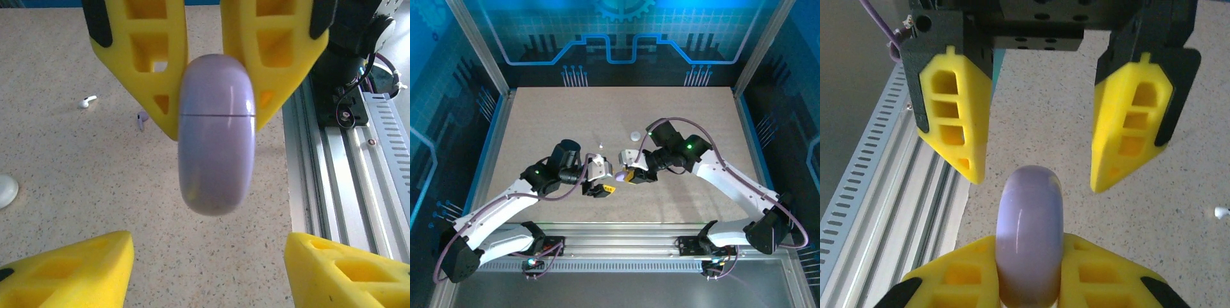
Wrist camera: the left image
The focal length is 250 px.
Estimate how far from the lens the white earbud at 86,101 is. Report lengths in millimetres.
415mm
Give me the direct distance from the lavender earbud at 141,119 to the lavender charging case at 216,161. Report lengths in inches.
13.8in
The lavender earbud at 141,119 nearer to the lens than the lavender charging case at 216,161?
No
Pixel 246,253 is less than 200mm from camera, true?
No
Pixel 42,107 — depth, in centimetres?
42.8cm
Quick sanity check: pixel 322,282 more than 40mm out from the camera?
Yes
